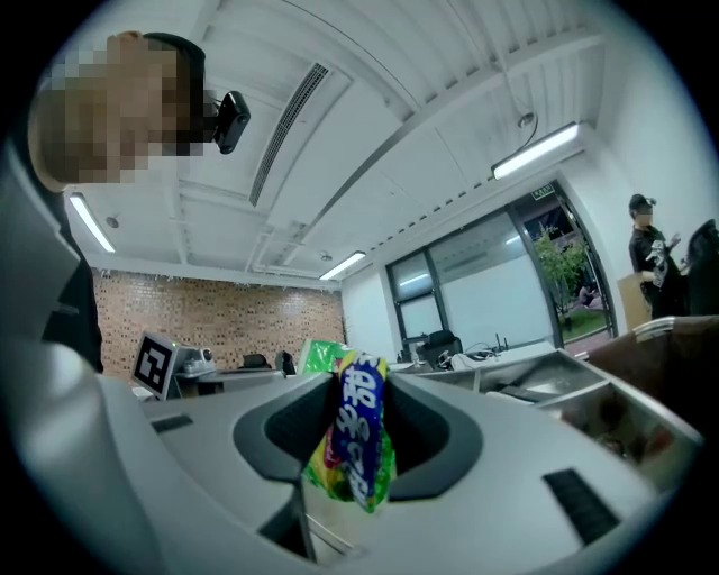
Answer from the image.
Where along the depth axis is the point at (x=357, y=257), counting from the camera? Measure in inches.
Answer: 111 in
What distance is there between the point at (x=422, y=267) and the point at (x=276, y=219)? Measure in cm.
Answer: 263 cm
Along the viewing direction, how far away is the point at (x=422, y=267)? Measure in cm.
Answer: 318 cm
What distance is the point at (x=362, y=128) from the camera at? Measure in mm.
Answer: 1015 mm
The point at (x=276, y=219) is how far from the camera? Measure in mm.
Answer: 1793 mm
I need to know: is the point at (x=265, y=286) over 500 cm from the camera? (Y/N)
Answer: N
